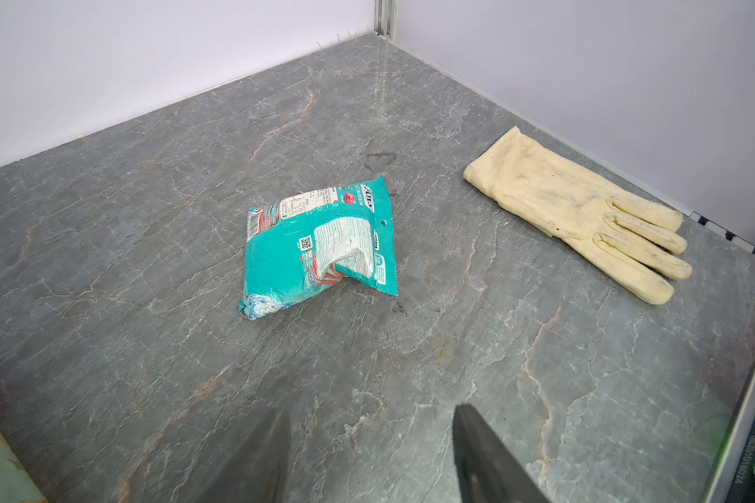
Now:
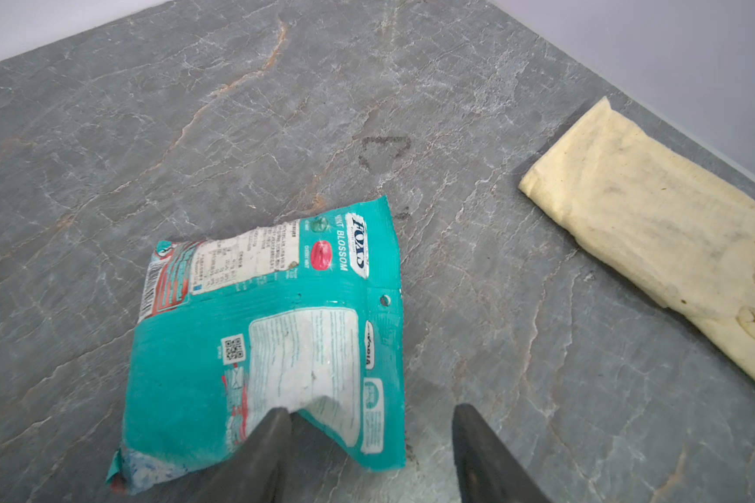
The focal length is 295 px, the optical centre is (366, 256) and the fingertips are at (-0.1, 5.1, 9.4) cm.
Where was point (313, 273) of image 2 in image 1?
[346, 205]
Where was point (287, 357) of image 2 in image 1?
[336, 239]
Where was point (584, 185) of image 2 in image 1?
[502, 174]
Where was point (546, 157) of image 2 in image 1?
[479, 159]
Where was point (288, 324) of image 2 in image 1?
[335, 225]
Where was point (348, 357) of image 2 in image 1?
[366, 239]
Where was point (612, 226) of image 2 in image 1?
[518, 194]
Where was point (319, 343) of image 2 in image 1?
[352, 231]
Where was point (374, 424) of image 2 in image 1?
[380, 272]
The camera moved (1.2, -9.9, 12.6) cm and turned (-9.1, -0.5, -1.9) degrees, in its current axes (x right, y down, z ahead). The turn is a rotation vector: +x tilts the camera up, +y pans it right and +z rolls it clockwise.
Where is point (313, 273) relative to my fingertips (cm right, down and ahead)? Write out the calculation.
Same point in image 1: (346, 205)
Lens distortion: small
Without the rotation = (346, 205) rotated by (9.1, 0.5, 1.9) degrees = (350, 154)
Shift in y = 154 - 273 = -119 px
Pixels from centre = 154 - 256 = -102 px
Depth = (focal length × move down - pixels from centre × move ahead) / shift = (295 × (-9.9) - (-102) × 12.6) / (-119) = (-2920.5 - (-1285.2)) / (-119) = -1635.3 / (-119) = 13.7 cm
Right of the camera = (x - centre x) × depth / focal length = (313 - 366) × 13.7 / 295 = -2.5 cm
Down from the camera = (y - centre y) × depth / focal length = (273 - 256) × 13.7 / 295 = 0.8 cm
From the fingertips = (right, down, depth) - fingertips = (-2.5, 0.8, 13.7) - (-0.1, 5.1, 9.4) = (-2.4, -4.3, 4.3) cm
Is that point where the fingertips would close? no
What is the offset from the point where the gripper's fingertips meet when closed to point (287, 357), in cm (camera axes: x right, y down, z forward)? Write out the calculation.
Same point in image 1: (336, 239)
Lens distortion: small
Without the rotation = (336, 239) rotated by (9.1, 0.5, 1.9) degrees = (339, 190)
Shift in y = 190 - 357 = -167 px
Pixels from centre = 190 - 256 = -66 px
Depth = (focal length × move down - pixels from centre × move ahead) / shift = (295 × (-9.9) - (-66) × 12.6) / (-167) = (-2920.5 - (-831.6)) / (-167) = -2088.9 / (-167) = 12.5 cm
Right of the camera ≈ -3.4 cm
Down from the camera ≈ 4.0 cm
From the fingertips = (right, down, depth) - fingertips = (-3.4, 4.0, 12.5) - (-0.1, 5.1, 9.4) = (-3.3, -1.1, 3.1) cm
Is that point where the fingertips would close? no
